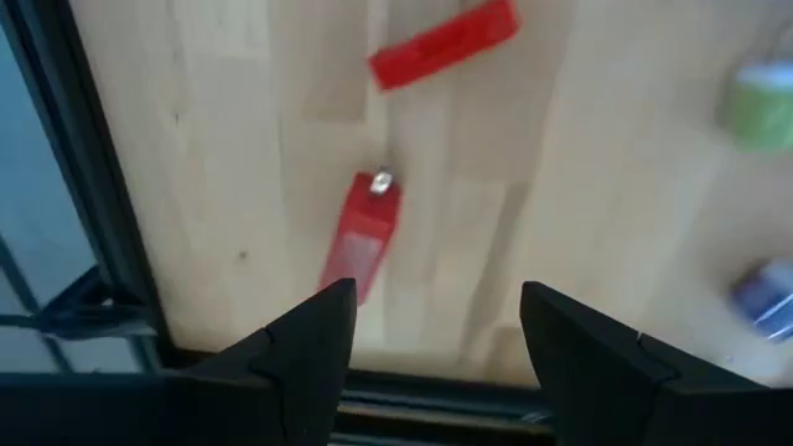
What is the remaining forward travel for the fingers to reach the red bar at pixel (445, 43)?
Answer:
0.079 m
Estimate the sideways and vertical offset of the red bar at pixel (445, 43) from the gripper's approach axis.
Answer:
0.008 m right / 0.070 m up
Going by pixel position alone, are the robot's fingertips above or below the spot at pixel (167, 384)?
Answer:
above
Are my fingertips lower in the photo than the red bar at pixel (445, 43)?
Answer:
yes
